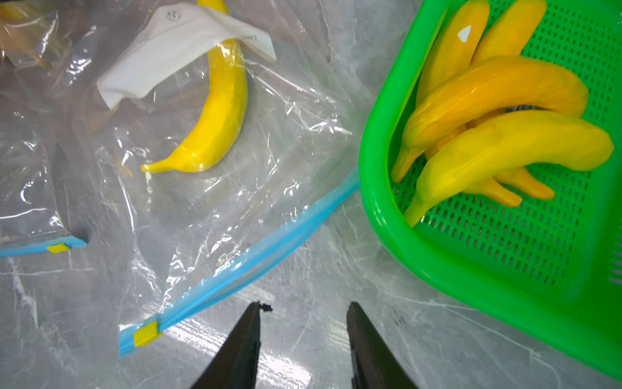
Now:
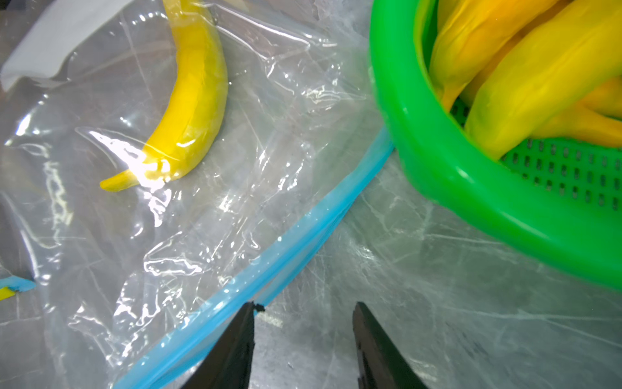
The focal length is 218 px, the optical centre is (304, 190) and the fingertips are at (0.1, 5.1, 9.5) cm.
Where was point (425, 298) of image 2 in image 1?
[375, 286]
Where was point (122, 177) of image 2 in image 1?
[164, 162]
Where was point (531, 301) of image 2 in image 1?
[439, 295]
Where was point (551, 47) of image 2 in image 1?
[467, 151]
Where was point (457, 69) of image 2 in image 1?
[418, 142]
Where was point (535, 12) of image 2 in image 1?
[470, 118]
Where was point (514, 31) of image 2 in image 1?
[456, 126]
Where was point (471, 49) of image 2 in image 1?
[428, 133]
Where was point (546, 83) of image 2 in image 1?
[459, 173]
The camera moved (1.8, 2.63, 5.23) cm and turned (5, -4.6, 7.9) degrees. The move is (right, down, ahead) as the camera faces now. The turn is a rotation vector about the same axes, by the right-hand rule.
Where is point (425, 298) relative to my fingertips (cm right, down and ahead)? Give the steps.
In image 1: (375, 286)
Lens distortion: small, but non-square pixels can throw off triangulation
Depth by eye ≈ 13.1 cm
Right of the camera ≈ 7.3 cm
Down from the camera ≈ 6.1 cm
From the fingertips = (right, down, depth) - fingertips = (7.3, 6.1, 13.1) - (0.1, 5.1, 9.5) = (7.2, 1.0, 3.6) cm
Would closing now pinch that exact spot? no
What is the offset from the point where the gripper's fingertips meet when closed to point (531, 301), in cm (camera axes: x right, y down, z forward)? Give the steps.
In image 1: (439, 295)
Lens distortion: small
Corrected for the turn = (439, 295) rotated by (-5, 4.6, -7.9) degrees = (488, 303)
Shift in x = 488 - 531 = -43 px
Pixels from centre = 488 - 304 = 184 px
Depth = (focal length × move right - pixels from centre × move ahead) / shift = (218 × 1.8 - 184 × 5.23) / (-43) = (392.4 - 962.32) / (-43) = -569.92 / (-43) = 13.3 cm
Right of the camera ≈ 13.9 cm
Down from the camera ≈ 6.4 cm
From the fingertips = (right, down, depth) - fingertips = (13.9, 6.4, 13.3) - (0.1, 5.1, 9.5) = (13.8, 1.3, 3.8) cm
Would closing now pinch that exact spot? no
